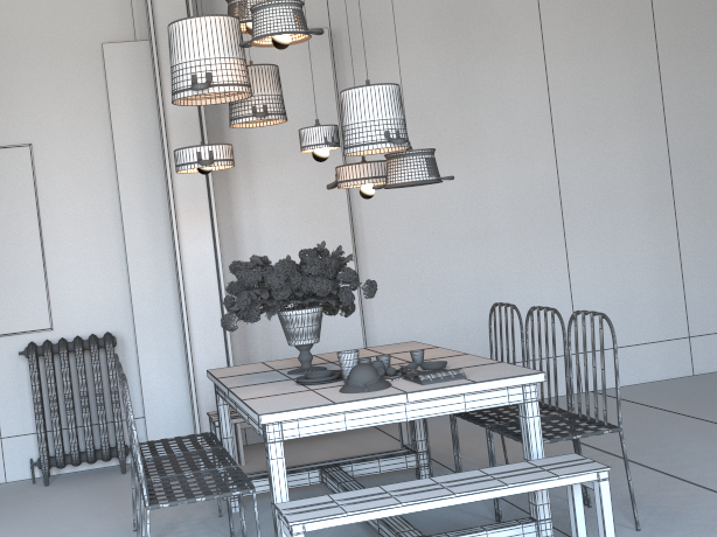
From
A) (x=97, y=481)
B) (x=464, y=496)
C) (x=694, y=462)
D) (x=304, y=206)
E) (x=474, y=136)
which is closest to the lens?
(x=464, y=496)

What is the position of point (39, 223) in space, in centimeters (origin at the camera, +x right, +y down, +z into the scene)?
(-226, -32, 724)

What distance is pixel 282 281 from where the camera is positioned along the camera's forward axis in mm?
4959

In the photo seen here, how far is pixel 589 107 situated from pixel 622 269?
132cm

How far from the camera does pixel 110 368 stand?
23.2 ft

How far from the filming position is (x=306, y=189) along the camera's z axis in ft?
24.9

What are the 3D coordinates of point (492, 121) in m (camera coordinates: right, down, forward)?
(1.05, -1.15, 8.15)

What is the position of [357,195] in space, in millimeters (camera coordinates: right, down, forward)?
(-6, -556, 7871)

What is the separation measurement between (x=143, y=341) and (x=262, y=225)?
1189mm

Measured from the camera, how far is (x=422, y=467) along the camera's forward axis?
6.04m

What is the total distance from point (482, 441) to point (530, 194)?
7.35 feet

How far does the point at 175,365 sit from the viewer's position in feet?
24.1

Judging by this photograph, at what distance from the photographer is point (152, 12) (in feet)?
22.5

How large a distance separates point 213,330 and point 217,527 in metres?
1.76

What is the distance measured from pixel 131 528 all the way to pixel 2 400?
206 centimetres

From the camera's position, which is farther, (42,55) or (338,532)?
(42,55)

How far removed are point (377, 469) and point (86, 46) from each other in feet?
12.2

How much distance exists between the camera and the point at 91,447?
7.04 metres

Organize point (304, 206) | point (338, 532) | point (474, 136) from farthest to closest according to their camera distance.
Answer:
1. point (474, 136)
2. point (304, 206)
3. point (338, 532)

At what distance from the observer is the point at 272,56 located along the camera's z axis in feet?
24.7

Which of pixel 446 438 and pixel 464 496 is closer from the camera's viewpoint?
pixel 464 496

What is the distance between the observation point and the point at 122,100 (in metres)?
7.24

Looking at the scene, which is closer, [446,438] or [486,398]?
[486,398]
